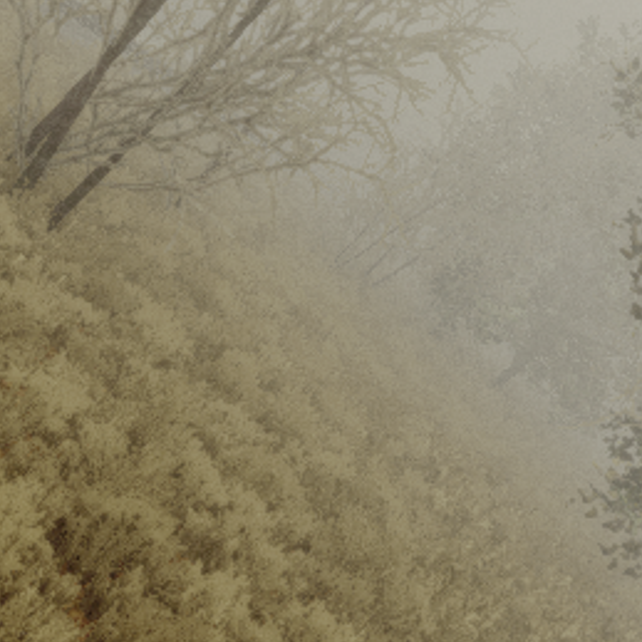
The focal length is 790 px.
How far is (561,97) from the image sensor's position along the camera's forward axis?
24282 mm

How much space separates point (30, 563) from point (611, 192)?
21729mm

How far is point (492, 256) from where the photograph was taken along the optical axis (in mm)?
25237

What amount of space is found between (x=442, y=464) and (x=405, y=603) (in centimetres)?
573

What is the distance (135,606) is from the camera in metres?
5.48

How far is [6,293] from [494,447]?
1377cm

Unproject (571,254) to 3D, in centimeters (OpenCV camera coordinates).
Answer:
(962, -261, 2929)

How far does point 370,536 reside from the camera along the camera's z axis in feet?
26.8

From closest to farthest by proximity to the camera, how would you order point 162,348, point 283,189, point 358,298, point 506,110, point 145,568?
point 145,568
point 162,348
point 358,298
point 506,110
point 283,189

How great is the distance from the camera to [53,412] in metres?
6.77

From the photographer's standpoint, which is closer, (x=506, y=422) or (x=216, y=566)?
(x=216, y=566)

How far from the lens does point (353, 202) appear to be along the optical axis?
935 inches

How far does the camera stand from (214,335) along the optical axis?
1026 cm

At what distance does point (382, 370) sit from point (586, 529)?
7.33 meters

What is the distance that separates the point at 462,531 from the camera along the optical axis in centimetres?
1194

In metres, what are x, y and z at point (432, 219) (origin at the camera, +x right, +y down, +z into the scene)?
(3.41, -3.12, 23.32)

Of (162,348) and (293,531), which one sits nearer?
(293,531)

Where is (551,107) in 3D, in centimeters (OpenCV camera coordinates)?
(764, -705, 2466)

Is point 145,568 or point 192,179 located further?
point 192,179

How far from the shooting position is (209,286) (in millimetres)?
11467

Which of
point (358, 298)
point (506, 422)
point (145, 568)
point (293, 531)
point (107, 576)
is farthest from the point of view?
point (506, 422)

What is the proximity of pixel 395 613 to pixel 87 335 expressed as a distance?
4051 mm

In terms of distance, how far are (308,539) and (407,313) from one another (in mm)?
19237
